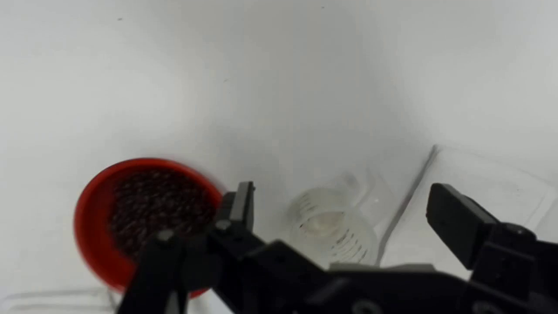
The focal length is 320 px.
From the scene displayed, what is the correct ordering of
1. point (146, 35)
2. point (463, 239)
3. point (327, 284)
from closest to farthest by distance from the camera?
point (327, 284)
point (463, 239)
point (146, 35)

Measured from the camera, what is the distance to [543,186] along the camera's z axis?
1.138 feet

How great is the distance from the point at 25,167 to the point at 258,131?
26.2cm

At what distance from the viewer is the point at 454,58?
0.330 meters

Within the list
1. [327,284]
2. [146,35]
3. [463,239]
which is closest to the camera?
[327,284]

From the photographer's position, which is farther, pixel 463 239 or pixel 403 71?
pixel 403 71

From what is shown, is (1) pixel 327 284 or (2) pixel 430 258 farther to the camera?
(2) pixel 430 258

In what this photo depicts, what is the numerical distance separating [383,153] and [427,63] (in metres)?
0.103

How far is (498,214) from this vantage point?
35.4 centimetres

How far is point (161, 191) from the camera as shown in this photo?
1.133ft

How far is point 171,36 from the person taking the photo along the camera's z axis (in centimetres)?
32.3

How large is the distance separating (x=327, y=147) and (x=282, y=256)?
268mm

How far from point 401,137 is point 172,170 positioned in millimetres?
249

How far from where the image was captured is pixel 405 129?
34.9 centimetres

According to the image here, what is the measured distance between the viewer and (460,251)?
13.3 cm

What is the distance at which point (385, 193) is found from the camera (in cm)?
36.8

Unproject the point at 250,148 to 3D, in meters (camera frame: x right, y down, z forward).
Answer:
(-0.031, -0.010, 0.353)

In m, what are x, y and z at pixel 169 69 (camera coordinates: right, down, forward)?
(-0.113, -0.091, 0.331)

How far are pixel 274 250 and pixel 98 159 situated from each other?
12.88 inches

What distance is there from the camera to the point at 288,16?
31.9 centimetres

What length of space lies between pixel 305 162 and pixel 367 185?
0.248 ft

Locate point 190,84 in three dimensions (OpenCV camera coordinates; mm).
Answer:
(-92, -76, 335)
